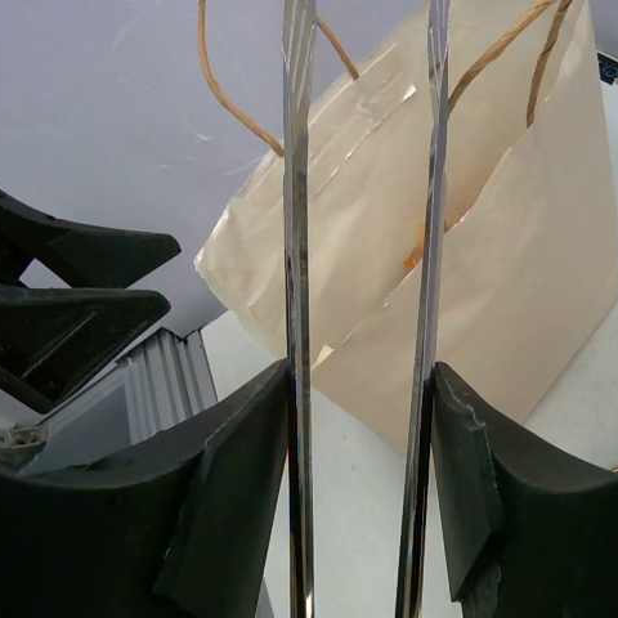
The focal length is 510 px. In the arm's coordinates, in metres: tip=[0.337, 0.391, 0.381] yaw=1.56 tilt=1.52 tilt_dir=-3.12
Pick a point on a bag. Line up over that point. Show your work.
Bag: pixel (529, 334)
Going straight down, the gripper lands at: (546, 567)
Error right in the image: about 0.034 m (measured parallel to the ground, though from here the point appears left of the landing spot)
Error up in the image: about 0.124 m
Image right, in the arm's axes = (cos(yaw), sin(yaw)) = (cos(1.56), sin(1.56)) = (0.011, 1.000)
Image up, in the arm's axes = (-sin(yaw), cos(yaw)) = (-1.000, 0.011)
Move = error right * image right + error up * image up = 0.034 * (0.011, 1.000) + 0.124 * (-1.000, 0.011) = (-0.124, 0.035) m
New position = tip + move = (0.337, 0.391) + (-0.124, 0.035) = (0.213, 0.426) m
Length of the move = sqrt((-0.124)^2 + 0.035^2) = 0.129 m
Lined up before the move (within 0.02 m)? 0.129 >= 0.02, so no
